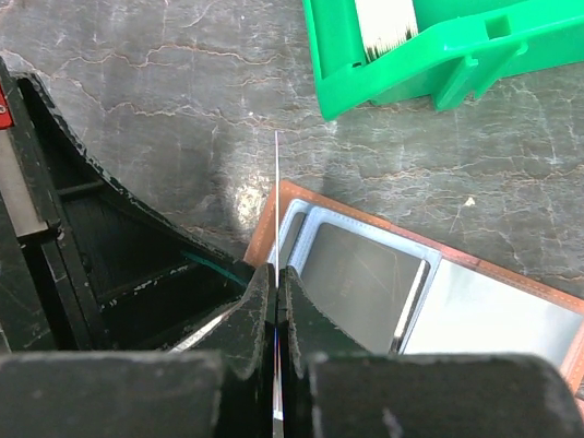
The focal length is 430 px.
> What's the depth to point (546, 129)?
about 19.8 centimeters
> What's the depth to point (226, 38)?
about 22.0 centimeters
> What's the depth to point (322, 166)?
about 21.1 centimeters
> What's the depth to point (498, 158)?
about 20.1 centimeters
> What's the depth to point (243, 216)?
about 21.5 centimeters
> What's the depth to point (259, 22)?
about 21.8 centimeters
